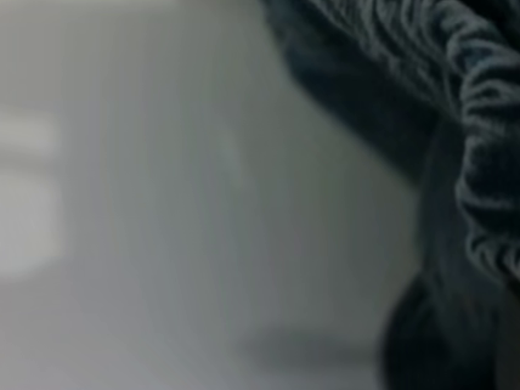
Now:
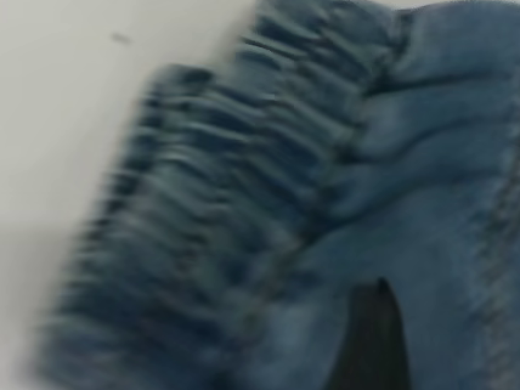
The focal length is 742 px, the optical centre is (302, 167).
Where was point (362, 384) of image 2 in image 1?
on the gripper
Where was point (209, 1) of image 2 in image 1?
out of view
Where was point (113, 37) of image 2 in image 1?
out of view
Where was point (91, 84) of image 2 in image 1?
out of view
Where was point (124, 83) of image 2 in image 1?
out of view
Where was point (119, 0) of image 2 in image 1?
out of view
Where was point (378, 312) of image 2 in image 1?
on the gripper
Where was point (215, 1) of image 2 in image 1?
out of view
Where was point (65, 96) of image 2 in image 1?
out of view
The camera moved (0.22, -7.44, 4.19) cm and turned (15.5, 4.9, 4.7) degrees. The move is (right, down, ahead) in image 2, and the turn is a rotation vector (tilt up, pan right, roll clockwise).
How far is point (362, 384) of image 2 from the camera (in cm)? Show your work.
Match in image 1: it moves with the camera, so can't triangulate
Estimated depth ≈ 9.5 cm
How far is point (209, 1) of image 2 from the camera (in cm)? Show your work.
Match in image 1: out of view, so can't triangulate
Estimated depth ≈ 35.5 cm
